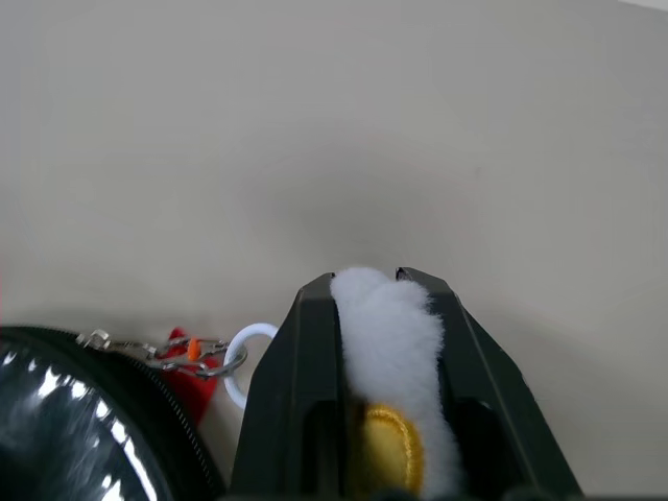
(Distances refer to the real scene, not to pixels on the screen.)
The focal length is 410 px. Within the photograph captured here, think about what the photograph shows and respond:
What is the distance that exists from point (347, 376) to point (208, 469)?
99mm

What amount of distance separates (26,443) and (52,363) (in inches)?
1.19

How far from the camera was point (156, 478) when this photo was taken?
12.9 cm

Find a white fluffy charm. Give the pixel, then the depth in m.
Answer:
[381,324], 0.070 m

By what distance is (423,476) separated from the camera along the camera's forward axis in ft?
0.190

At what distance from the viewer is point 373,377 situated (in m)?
0.065

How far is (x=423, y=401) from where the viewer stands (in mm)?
62

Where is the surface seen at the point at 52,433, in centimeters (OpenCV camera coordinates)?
(-10.1, 6.6, 14.5)

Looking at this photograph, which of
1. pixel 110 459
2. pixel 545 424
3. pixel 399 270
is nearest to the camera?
pixel 545 424

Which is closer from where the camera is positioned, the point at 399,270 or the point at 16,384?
the point at 399,270

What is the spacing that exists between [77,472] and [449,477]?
14.1 centimetres

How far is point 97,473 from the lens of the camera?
0.138 meters

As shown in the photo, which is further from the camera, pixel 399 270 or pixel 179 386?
pixel 179 386

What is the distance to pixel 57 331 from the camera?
0.523 ft

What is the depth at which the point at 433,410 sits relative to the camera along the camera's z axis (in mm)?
62

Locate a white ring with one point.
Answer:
(244, 359)

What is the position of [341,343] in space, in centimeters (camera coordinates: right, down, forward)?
(0.2, 1.6, 6.9)

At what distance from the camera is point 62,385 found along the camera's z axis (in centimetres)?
14.6

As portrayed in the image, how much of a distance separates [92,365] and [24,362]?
0.028 meters
